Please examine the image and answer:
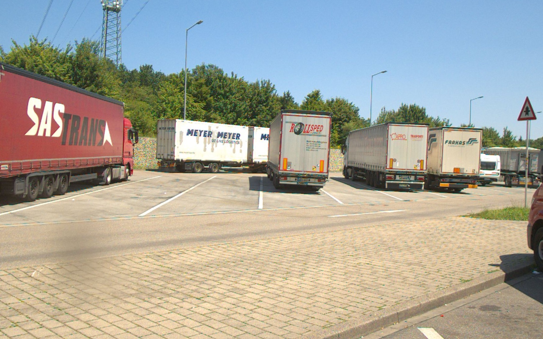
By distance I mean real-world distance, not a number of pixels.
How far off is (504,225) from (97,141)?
17477mm

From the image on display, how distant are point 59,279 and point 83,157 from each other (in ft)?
55.1

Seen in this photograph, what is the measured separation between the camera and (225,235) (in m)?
11.2

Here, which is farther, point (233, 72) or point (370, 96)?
point (370, 96)

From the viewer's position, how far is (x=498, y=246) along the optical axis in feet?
32.1

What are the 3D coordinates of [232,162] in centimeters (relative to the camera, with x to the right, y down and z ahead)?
(-340, -57, 4617)

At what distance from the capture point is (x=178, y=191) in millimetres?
24476

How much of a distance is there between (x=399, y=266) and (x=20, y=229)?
8667 millimetres

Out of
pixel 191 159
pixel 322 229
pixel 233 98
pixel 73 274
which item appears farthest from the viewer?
pixel 233 98

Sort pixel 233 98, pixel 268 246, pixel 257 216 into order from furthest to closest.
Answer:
1. pixel 233 98
2. pixel 257 216
3. pixel 268 246

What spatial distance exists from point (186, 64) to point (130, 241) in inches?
1550

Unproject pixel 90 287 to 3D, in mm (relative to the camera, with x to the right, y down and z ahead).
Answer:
(-2015, 1256, 5905)

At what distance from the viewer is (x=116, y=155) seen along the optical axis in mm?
26811

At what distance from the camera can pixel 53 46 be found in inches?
1760

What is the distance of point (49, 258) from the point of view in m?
8.17

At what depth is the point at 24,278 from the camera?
245 inches

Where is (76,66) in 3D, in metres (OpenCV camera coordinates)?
(-16.24, -8.17, 44.19)

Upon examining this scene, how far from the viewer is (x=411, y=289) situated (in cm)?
641

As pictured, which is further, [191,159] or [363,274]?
[191,159]

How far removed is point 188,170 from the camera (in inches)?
1698

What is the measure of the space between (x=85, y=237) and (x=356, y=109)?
215 feet

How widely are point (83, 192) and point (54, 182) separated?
256 cm

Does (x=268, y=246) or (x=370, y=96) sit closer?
(x=268, y=246)
